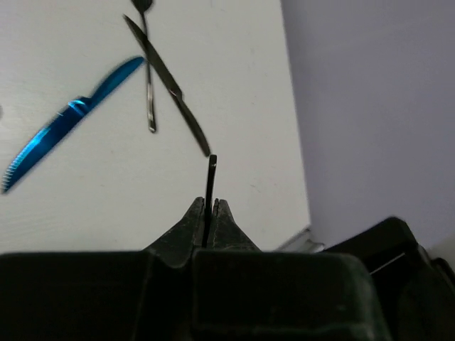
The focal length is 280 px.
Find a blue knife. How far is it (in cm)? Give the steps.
Pixel: (52, 133)
Endpoints: (60, 112), (74, 126)
Size in the image = sqrt((74 - 60)^2 + (126 - 112)^2) = 20 px
Real size: about 1.9 cm
Depth = focal length * real size / size in the image = 280 * 1.9 / 20 = 26.6 cm
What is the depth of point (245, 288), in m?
0.032
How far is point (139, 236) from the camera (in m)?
0.335
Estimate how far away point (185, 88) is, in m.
0.408
